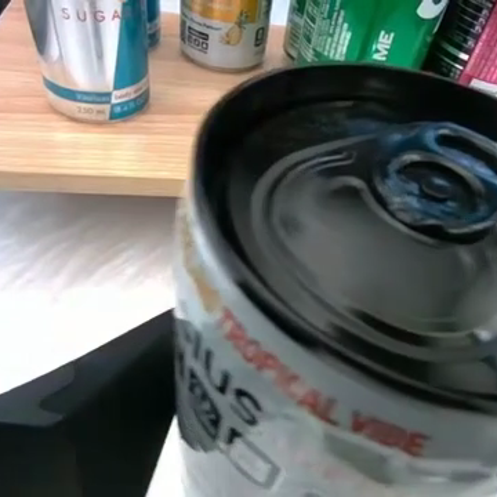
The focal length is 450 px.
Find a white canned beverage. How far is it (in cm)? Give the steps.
Pixel: (224, 25)
Opposite edges: (181, 35), (267, 35)
Size in pixels = 267 − 181 = 86 px
Physical size ≈ 5.3 cm
Distance from the camera = focal length × physical size / size in pixels = 450 × 5.3 / 86 = 27.7 cm
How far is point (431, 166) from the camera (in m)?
0.082
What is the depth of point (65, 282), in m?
0.214
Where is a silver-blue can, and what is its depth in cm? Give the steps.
Pixel: (89, 32)
Opposite edges: (40, 61), (147, 61)
Size in pixels = 147 − 40 = 107 px
Physical size ≈ 4.8 cm
Distance from the camera = focal length × physical size / size in pixels = 450 × 4.8 / 107 = 20.2 cm
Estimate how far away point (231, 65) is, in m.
0.280
